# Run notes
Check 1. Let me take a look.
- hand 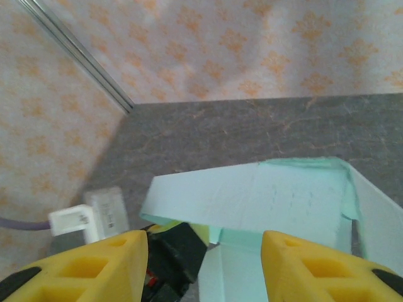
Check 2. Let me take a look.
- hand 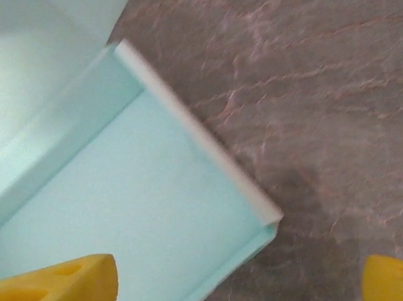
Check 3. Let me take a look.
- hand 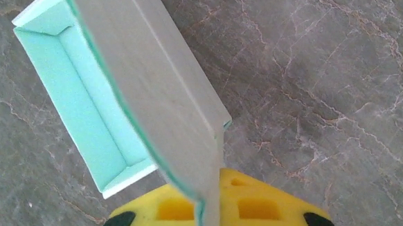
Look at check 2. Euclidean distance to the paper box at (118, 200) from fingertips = 10.3 cm
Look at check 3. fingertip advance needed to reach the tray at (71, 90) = 12.9 cm
